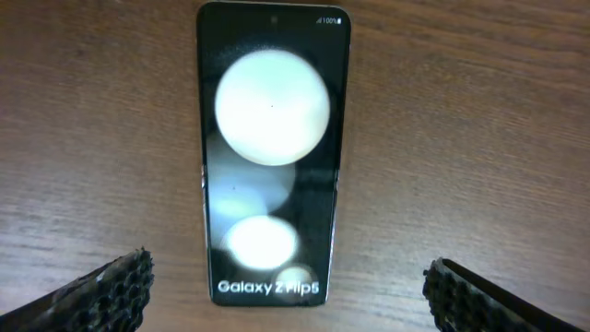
Prompt: Compute the left/right, up/down and forward/back components of the move to the phone at (273,46), in the hand frame. Measure in inches. No need to be exact. Write numbers in words.
Response: zero inches to the left; two inches up; three inches forward

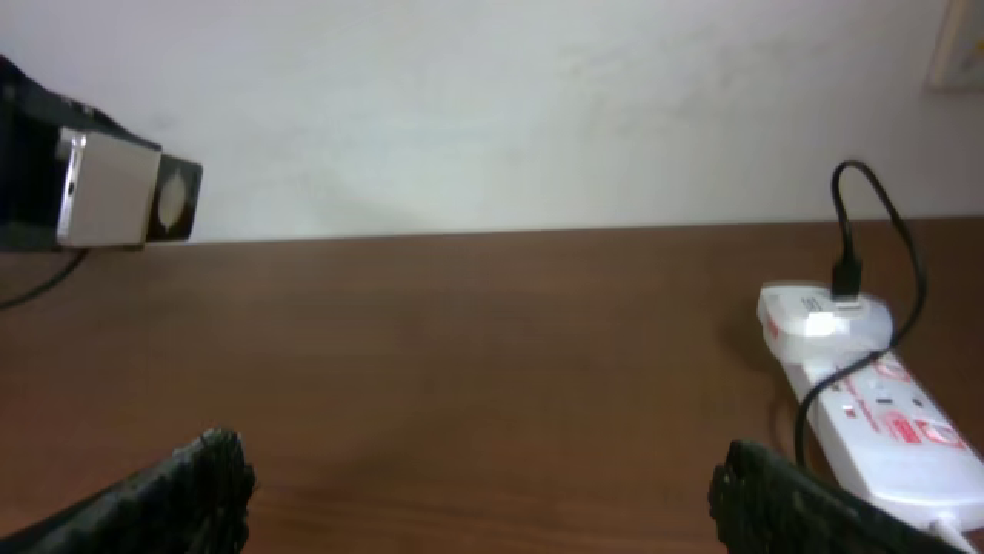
Prompt: Compute the left/right, up/down and forward/back components of the move to the white adapter at (903,460), in the hand frame. Measure in inches. No need to be exact. Write numbers in words.
Response: nine inches to the right; five inches down; five inches forward

